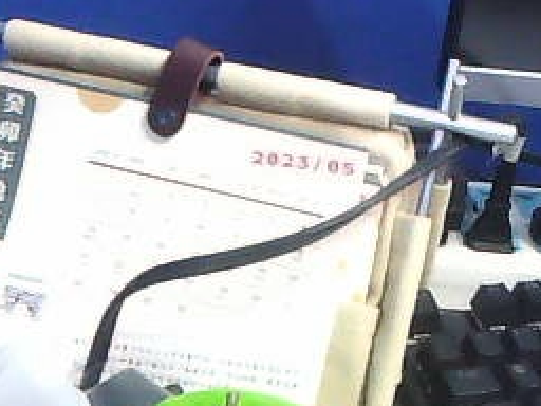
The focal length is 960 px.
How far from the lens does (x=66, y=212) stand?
38.3 cm

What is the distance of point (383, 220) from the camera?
14.04 inches

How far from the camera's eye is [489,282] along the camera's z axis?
18.52 inches

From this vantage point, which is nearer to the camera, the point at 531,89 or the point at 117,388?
the point at 117,388

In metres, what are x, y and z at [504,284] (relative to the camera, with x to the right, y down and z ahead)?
(0.109, 0.038, 0.443)

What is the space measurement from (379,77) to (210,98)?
0.22 m

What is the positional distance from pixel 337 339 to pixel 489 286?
0.11m

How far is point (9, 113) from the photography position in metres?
0.39

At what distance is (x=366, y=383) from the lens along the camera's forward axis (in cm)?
36.4

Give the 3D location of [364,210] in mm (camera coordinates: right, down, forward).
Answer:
(33, 3, 341)

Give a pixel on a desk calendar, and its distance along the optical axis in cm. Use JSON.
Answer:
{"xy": [168, 240], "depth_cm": 37.3}

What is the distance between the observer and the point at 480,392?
38.4 centimetres

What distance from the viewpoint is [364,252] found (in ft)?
1.17

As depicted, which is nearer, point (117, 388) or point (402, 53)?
point (117, 388)

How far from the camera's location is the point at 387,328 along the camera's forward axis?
1.179ft

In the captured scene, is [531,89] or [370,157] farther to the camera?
[531,89]

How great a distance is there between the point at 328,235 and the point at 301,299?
0.084 ft

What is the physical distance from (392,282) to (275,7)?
244 mm
